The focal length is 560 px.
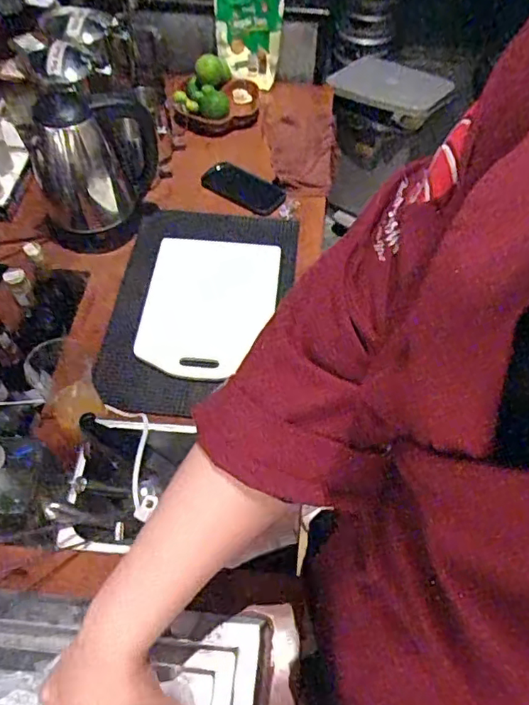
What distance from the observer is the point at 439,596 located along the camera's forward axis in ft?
0.848

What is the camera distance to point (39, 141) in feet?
3.030

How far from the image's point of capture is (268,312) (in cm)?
103.4

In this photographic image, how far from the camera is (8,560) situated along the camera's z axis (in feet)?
1.831

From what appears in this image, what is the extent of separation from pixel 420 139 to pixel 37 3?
115.7 cm

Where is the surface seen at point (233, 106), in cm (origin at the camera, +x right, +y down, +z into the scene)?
(-7.0, -53.6, 129.0)

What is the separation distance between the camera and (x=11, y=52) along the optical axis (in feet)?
3.976

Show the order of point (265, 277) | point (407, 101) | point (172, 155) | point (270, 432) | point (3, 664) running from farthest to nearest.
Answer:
point (407, 101) > point (172, 155) > point (265, 277) > point (3, 664) > point (270, 432)

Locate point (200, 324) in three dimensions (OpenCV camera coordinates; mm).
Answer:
(-117, -48, 1026)

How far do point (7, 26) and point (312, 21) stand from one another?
678 mm

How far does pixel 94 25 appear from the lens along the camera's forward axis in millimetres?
1133

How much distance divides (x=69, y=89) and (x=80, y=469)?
687 millimetres

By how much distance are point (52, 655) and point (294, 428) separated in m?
0.378

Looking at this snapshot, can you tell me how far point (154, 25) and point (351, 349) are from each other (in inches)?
46.94

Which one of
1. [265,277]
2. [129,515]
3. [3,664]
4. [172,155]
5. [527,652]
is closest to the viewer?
[527,652]

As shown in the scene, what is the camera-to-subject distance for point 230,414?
37.4 centimetres

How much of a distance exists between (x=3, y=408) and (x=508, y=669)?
0.774 meters

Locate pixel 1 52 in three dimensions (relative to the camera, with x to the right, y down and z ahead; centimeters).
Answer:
(-53.8, -60.8, 119.6)

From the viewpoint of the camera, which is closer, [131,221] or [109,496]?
[109,496]

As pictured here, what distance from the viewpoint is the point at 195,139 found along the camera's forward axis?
1.248m

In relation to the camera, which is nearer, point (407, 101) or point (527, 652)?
point (527, 652)

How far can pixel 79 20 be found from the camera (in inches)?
44.46

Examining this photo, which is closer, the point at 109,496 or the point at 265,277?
the point at 109,496
